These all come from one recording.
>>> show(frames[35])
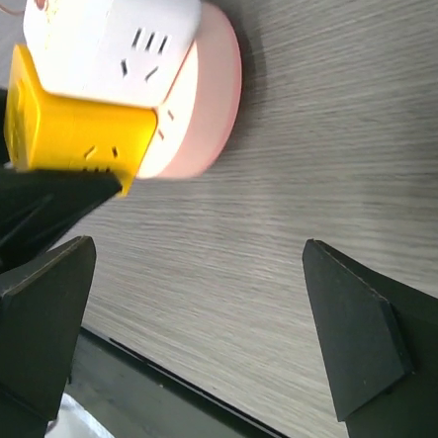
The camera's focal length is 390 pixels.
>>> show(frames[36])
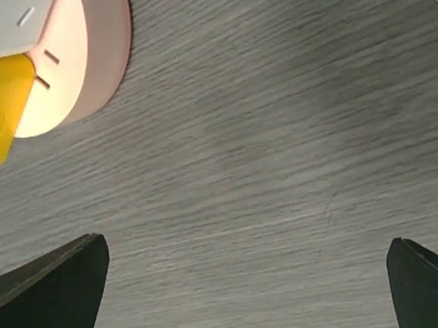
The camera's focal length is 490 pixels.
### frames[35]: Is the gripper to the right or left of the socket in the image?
right

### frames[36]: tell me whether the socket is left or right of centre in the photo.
left

